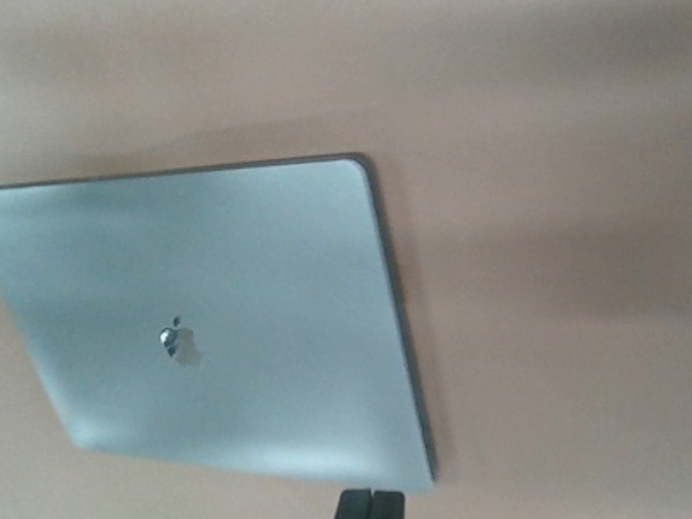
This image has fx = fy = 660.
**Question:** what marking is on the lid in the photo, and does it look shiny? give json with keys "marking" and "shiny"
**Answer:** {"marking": "apple logo", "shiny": true}

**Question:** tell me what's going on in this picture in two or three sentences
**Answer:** a closed silver-grey apple laptop is lying at an angle on a plain tan surface, with its left side partly cut off by the photo's edge. the dark tips of a gripper poke in at the bottom, near one corner of the laptop. the rest of the surface looks empty, apart from some soft shadows.

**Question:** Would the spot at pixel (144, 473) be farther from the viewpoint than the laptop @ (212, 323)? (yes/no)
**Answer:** yes

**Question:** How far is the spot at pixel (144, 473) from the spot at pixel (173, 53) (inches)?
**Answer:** 13.2

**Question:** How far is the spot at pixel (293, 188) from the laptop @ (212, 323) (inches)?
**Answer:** 4.6

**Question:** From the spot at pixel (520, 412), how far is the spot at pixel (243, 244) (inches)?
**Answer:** 7.1

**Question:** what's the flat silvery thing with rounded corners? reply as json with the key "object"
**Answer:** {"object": "laptop"}

